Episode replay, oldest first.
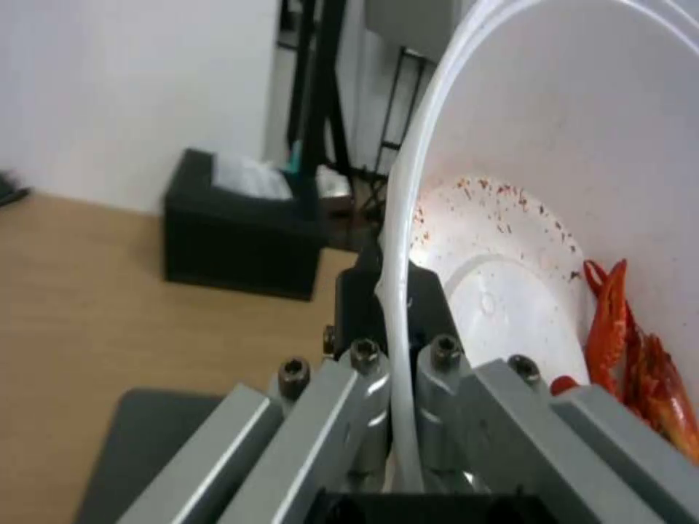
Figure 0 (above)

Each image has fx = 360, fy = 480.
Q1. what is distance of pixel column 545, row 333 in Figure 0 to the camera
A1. 20.7cm

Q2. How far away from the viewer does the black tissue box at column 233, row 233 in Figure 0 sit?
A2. 45.2cm

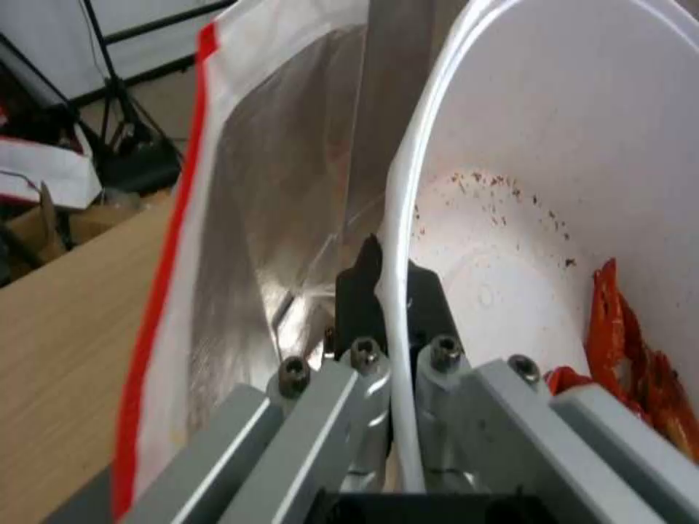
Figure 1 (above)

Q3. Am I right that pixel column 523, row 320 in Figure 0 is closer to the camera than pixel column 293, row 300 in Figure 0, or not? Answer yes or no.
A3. yes

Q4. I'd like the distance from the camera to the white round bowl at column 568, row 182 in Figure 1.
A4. 22.4cm

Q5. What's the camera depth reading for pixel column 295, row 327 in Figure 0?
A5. 47.4cm

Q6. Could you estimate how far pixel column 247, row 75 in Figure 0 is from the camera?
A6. 49.9cm

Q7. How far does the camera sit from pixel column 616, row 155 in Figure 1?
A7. 21.1cm

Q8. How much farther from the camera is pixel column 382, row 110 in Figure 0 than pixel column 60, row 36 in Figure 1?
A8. 71.1cm

